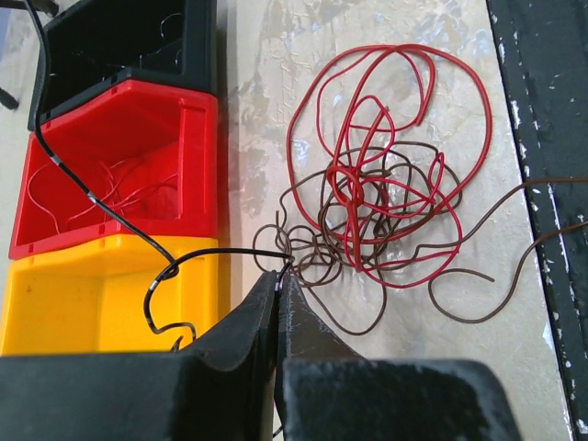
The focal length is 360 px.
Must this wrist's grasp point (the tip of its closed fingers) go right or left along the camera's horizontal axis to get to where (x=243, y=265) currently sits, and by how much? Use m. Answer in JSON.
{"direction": "left", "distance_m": 0.036}

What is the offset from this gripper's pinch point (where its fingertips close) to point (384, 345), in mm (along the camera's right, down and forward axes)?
(60, 51, 71)

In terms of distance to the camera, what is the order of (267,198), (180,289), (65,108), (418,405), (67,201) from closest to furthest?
(418,405)
(180,289)
(267,198)
(65,108)
(67,201)

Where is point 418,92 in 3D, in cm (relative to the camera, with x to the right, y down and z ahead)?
(8.1, -8.9, 24.3)

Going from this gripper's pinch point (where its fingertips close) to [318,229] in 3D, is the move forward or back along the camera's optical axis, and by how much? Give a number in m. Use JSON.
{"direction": "forward", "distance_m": 0.093}

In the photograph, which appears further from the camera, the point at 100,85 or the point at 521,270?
the point at 100,85

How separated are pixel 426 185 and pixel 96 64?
0.373 metres

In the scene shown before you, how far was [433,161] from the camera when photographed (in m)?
0.214

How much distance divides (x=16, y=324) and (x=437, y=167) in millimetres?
342

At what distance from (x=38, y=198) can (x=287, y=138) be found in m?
0.229

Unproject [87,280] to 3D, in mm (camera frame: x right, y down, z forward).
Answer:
(-201, 54, 337)

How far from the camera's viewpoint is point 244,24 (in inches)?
13.29

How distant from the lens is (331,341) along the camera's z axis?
8.1cm

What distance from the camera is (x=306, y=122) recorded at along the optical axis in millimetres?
280

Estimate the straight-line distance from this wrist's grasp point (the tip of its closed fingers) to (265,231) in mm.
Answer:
132

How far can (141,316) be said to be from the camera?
1.038ft

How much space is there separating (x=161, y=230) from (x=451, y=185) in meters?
0.195

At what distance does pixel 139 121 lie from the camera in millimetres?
307

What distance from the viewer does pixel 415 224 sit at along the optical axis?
0.217 m

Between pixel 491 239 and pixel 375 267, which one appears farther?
pixel 375 267

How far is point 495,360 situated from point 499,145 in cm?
12.3

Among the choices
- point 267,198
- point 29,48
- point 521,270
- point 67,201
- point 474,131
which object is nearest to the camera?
point 521,270

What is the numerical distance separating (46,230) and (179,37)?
9.05 inches

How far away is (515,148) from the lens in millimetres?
207

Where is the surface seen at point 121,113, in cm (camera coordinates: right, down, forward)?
(-14.8, -9.1, 29.4)

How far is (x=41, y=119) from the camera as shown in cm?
31.9
